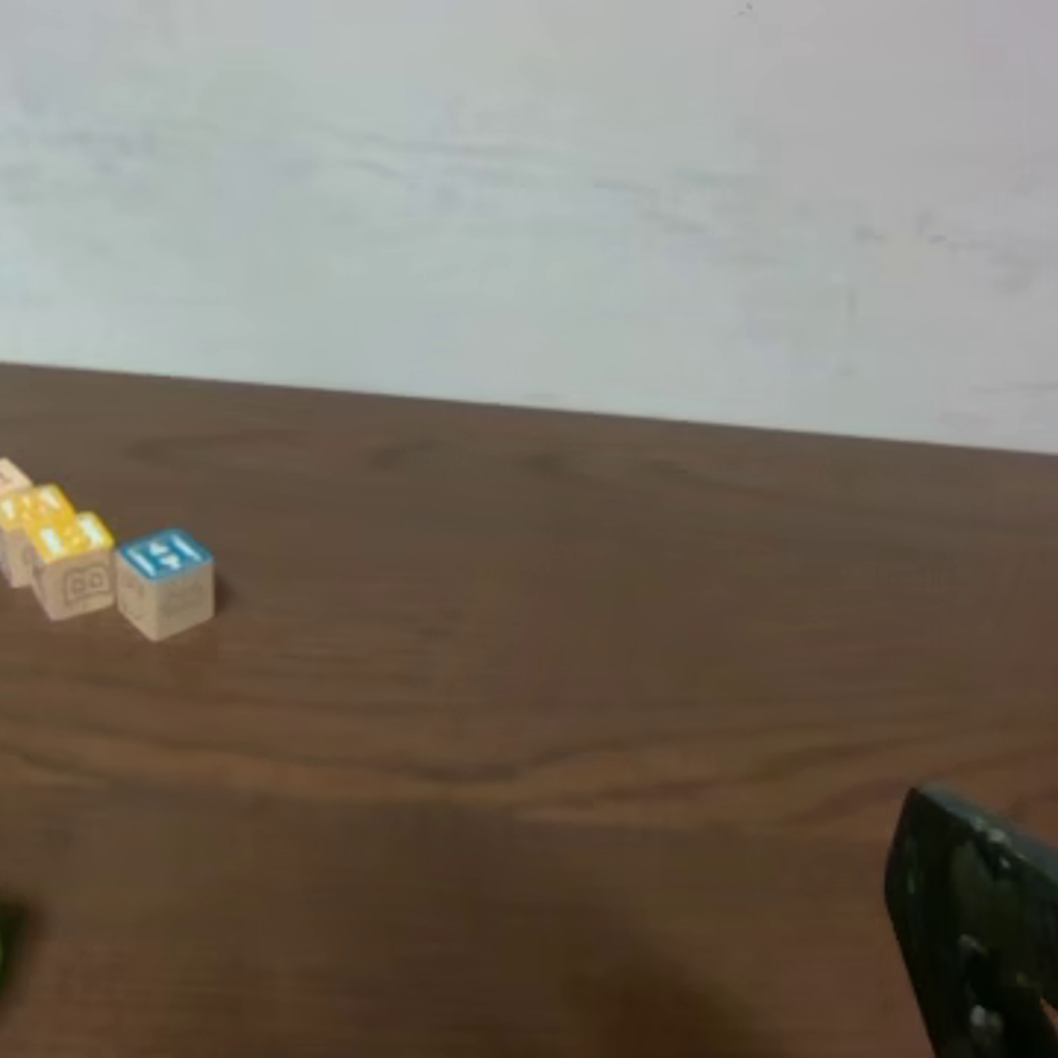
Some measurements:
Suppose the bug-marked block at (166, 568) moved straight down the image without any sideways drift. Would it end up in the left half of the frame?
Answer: yes
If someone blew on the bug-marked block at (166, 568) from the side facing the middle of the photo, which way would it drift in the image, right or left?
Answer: left
